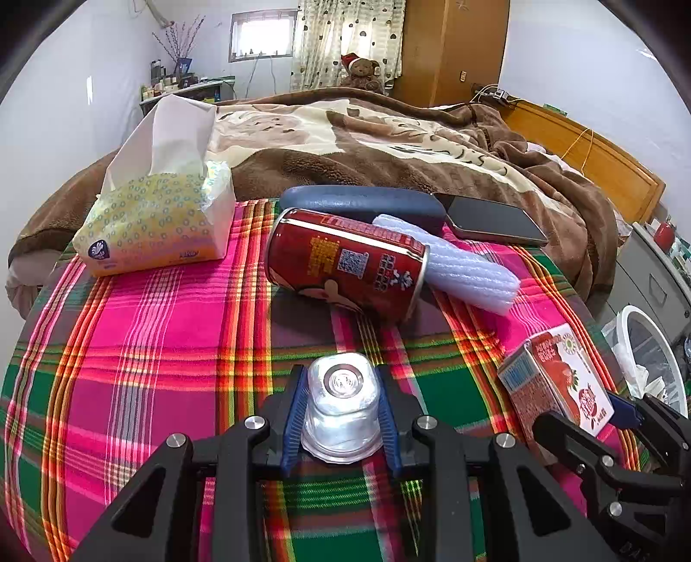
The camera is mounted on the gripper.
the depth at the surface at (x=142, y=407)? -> 10.4 centimetres
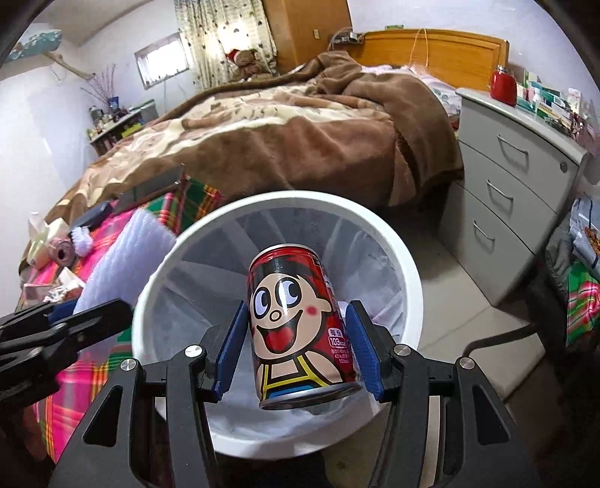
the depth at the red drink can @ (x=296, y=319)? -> 9.7 centimetres
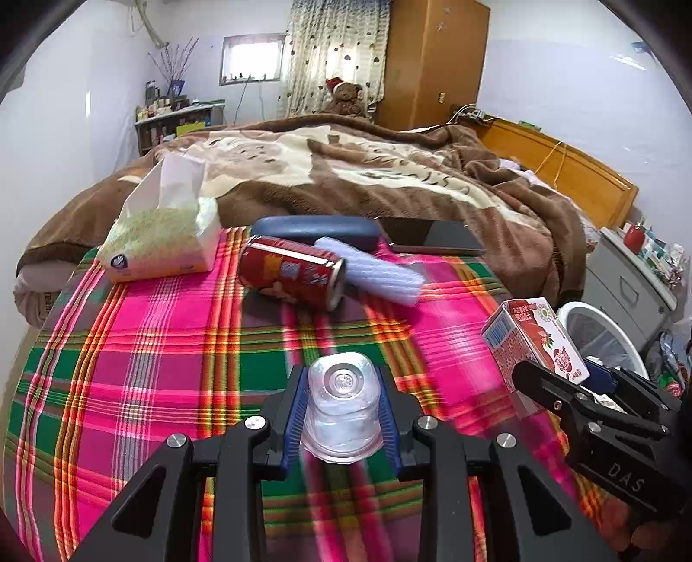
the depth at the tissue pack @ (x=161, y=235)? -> 21.3 centimetres
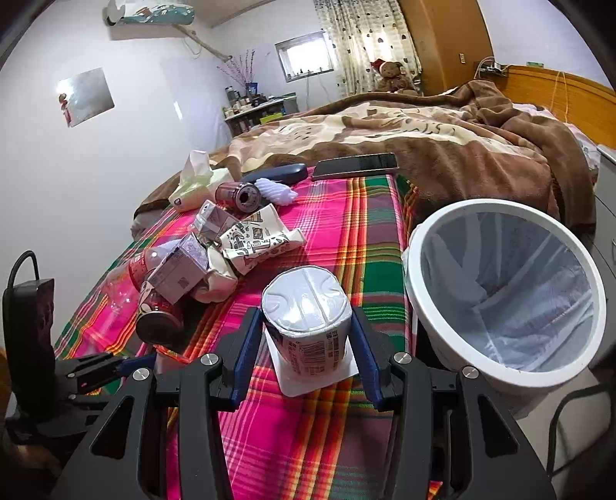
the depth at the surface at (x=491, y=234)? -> 23.8 centimetres
